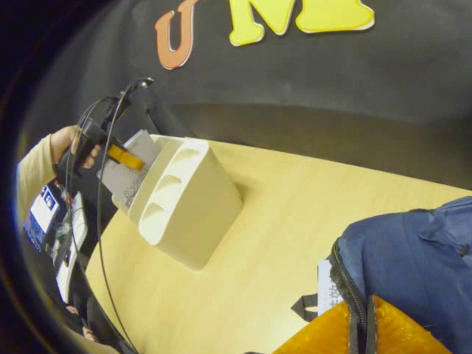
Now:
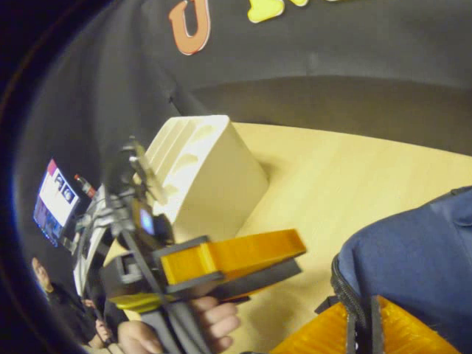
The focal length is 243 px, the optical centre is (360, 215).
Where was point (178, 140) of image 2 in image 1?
[159, 160]
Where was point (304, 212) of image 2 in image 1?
[275, 231]
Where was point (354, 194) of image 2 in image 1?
[320, 216]
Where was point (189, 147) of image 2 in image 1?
[172, 168]
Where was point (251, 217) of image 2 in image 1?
[227, 235]
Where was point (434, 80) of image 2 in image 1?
[394, 114]
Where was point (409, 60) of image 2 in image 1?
[373, 96]
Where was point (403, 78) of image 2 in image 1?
[367, 112]
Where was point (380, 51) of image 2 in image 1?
[347, 87]
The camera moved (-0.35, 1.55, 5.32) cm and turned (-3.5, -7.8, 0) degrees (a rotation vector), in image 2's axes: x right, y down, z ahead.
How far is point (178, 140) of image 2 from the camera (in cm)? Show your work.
Match in image 1: (159, 160)
Lens distortion: too large to triangulate
Depth ~ 39.1 cm
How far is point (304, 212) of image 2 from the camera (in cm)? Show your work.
Match in image 1: (275, 231)
Lens distortion: too large to triangulate
Depth ~ 45.3 cm
